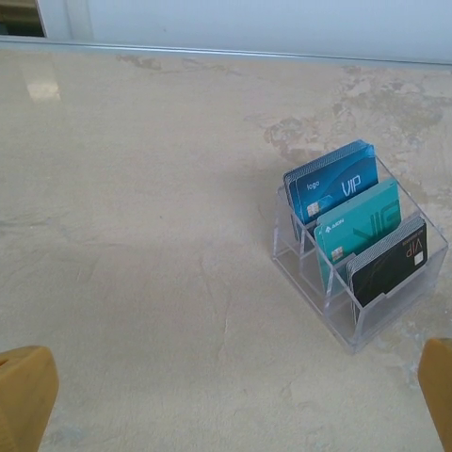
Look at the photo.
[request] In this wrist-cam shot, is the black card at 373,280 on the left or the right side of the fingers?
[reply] Right
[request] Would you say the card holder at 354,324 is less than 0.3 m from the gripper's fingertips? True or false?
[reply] True
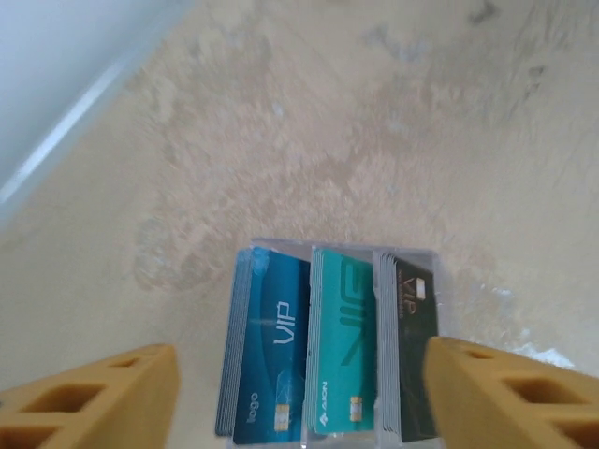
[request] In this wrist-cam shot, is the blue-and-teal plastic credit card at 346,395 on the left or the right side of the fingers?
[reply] Right
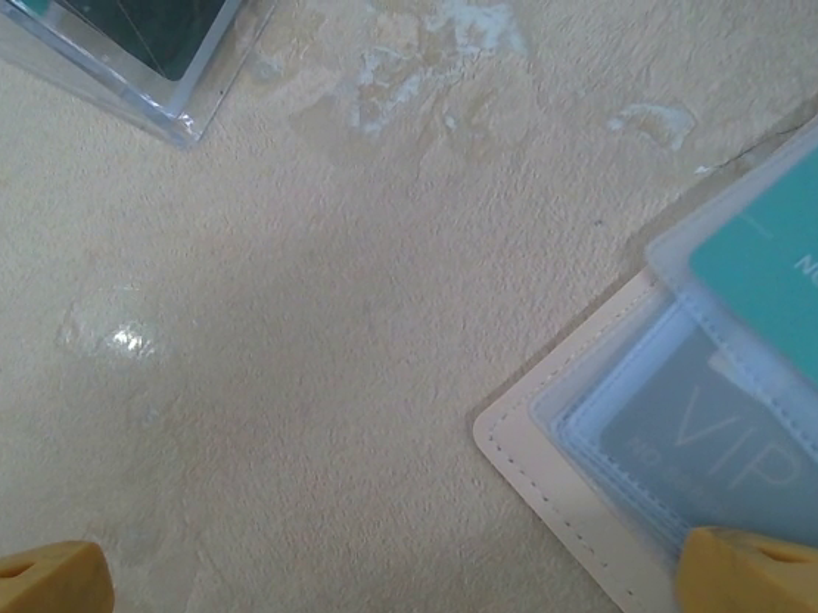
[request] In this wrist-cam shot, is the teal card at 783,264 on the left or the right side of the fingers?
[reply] Right
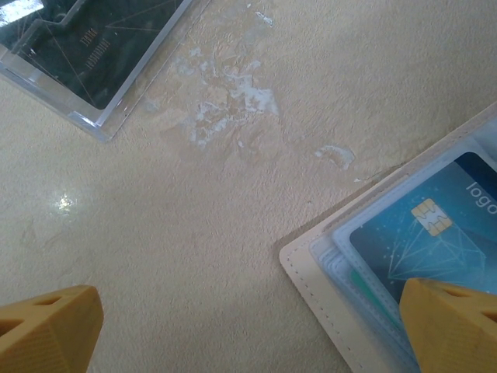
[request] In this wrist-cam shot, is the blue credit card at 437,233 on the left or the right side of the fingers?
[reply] Right
